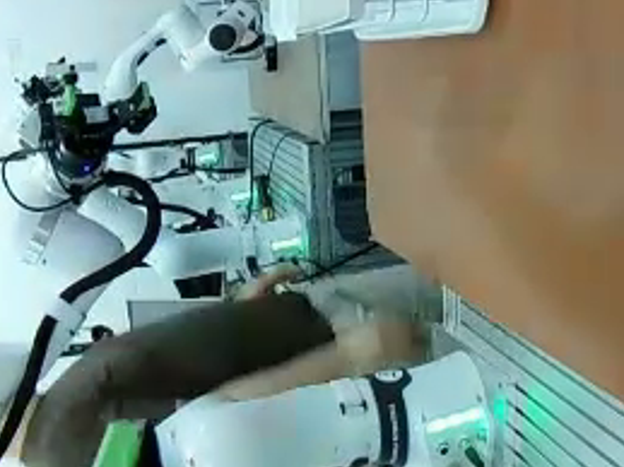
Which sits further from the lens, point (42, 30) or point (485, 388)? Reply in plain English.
Point (42, 30) is the more distant one.
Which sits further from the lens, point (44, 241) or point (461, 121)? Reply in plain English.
Point (44, 241) is the more distant one.
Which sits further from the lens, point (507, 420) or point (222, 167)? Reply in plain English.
Point (222, 167) is the more distant one.
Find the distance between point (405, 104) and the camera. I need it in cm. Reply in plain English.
I'd say 109.3 centimeters.
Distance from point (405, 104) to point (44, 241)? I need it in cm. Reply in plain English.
Looks like 52.4 centimeters.
